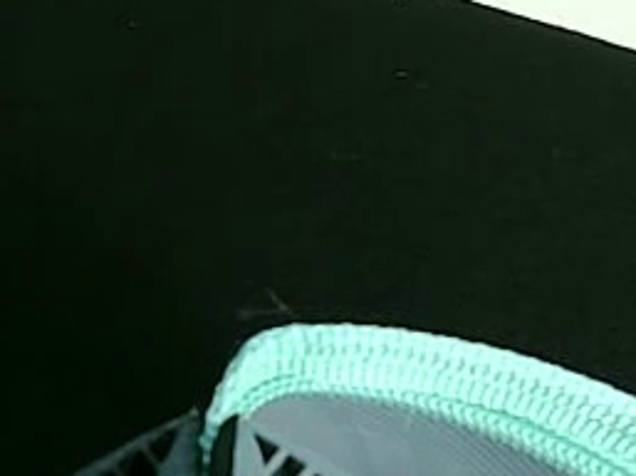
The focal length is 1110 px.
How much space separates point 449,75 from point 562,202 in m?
0.043

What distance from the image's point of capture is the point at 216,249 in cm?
25.9

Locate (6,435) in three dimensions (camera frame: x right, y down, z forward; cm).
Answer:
(-6.7, 4.2, 23.8)

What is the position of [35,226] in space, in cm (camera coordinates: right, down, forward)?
(-6.4, -0.2, 25.4)

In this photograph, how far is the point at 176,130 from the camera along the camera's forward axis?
0.876 feet

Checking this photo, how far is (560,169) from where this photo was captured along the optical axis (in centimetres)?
28.0

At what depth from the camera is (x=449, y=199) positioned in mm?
273

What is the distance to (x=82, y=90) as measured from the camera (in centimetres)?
26.7

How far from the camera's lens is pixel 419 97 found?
0.919 feet

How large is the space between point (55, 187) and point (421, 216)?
87mm

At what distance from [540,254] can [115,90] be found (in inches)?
4.33

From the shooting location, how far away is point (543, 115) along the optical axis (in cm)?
28.4

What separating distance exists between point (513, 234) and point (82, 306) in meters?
0.104

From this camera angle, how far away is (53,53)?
27.0 cm

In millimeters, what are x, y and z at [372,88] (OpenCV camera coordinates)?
(14, -37, 279)

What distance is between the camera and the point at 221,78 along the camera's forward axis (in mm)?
273

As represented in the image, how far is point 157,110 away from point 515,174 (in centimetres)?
8.9
